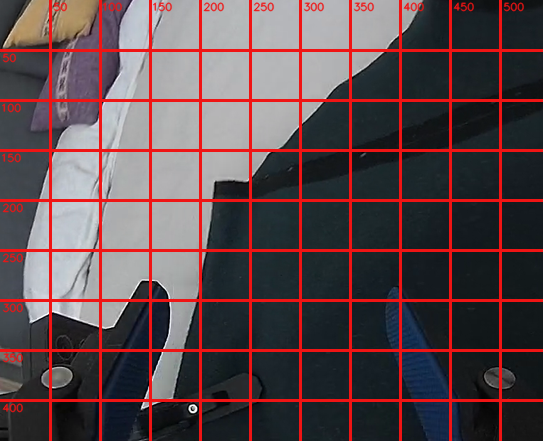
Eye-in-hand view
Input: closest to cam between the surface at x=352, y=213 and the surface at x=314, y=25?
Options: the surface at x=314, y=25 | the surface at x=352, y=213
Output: the surface at x=352, y=213
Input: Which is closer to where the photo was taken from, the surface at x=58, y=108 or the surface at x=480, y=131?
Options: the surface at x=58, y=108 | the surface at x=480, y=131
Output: the surface at x=480, y=131
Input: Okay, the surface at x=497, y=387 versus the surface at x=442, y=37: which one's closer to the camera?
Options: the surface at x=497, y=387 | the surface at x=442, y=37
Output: the surface at x=497, y=387
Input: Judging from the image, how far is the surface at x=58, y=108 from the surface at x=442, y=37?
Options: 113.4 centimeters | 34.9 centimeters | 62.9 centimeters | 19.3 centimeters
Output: 113.4 centimeters
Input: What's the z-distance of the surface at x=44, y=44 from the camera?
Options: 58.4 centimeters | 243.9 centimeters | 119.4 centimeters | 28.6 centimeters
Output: 119.4 centimeters
